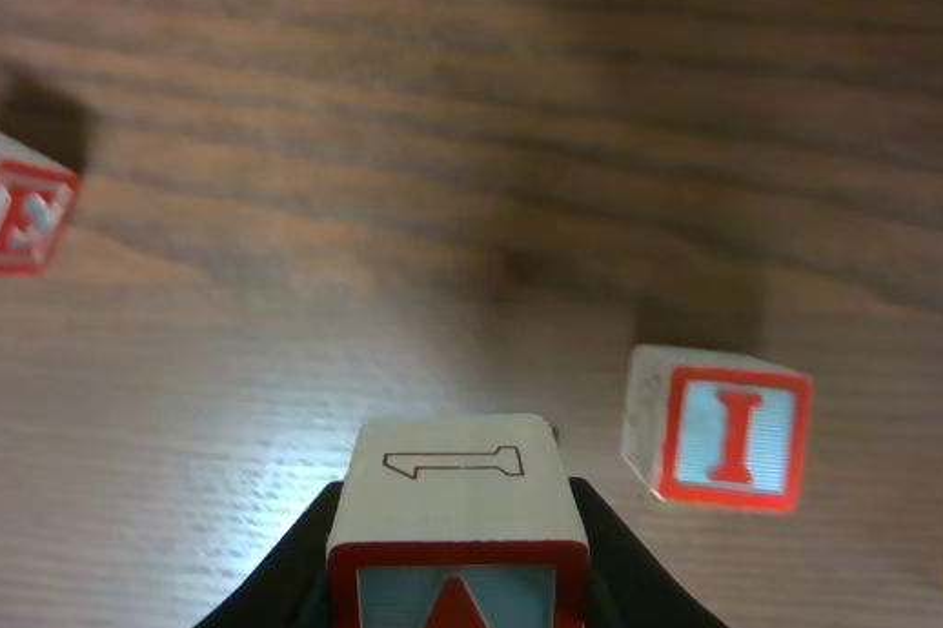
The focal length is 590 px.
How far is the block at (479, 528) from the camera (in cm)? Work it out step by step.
Physical span ≈ 2.9 cm
Edge pixels: (332, 528), (583, 528)
Span in pixels = 583 − 332 = 251 px
Distance = focal length × physical span ÷ span in pixels = 590 × 2.9 ÷ 251 = 6.8 cm
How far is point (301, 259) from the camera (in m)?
0.157
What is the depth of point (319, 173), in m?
0.156
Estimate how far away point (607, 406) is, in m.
0.155
